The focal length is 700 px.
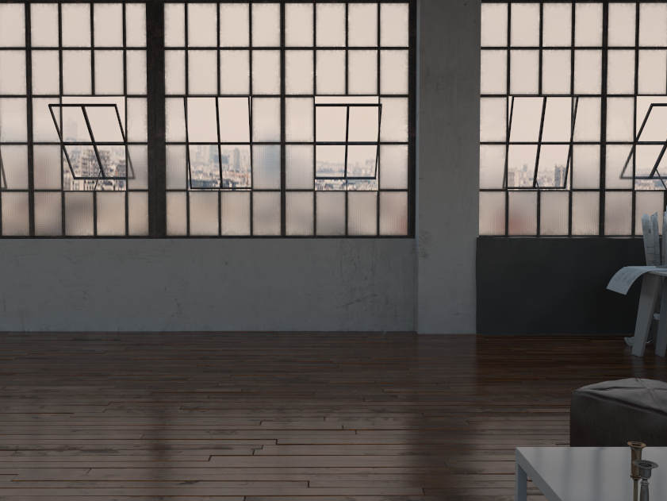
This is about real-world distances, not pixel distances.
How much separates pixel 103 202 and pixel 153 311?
1.16m

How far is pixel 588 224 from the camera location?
6854 mm

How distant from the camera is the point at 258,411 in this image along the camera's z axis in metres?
3.98

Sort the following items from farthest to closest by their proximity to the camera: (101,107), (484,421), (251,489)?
(101,107)
(484,421)
(251,489)

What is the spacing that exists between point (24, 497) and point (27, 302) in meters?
4.32

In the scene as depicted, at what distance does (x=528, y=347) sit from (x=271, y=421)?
2.95 m

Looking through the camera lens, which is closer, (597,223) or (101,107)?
(101,107)

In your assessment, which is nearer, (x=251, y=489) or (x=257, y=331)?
(x=251, y=489)

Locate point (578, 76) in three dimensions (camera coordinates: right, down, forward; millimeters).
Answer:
(2344, -1662, 6779)

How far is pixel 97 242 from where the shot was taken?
6.67 m

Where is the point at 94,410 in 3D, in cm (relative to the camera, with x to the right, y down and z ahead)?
(-136, 91, 397)

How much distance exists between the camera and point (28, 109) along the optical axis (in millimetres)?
6639

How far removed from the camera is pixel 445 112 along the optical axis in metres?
6.51

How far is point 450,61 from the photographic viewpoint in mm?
6488

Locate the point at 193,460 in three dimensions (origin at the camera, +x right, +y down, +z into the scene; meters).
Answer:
(-0.64, 0.95, 3.17)

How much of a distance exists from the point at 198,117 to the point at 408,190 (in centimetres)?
212

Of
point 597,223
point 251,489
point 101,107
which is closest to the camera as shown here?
point 251,489

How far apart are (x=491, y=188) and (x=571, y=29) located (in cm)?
168

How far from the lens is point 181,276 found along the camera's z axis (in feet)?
22.0

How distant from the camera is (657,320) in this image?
5.90 m

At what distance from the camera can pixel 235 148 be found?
6.76m

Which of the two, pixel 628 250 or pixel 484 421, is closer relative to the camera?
pixel 484 421

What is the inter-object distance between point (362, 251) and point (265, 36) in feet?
7.39
